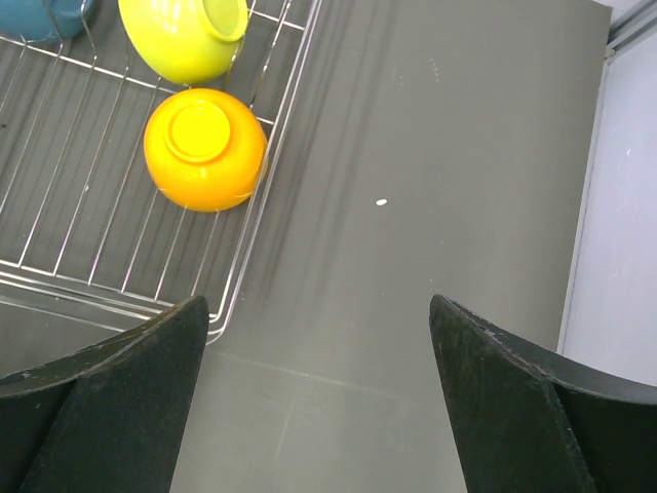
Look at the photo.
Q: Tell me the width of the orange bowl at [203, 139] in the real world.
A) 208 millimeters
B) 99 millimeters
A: B)
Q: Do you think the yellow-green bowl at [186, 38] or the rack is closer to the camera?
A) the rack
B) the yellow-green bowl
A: B)
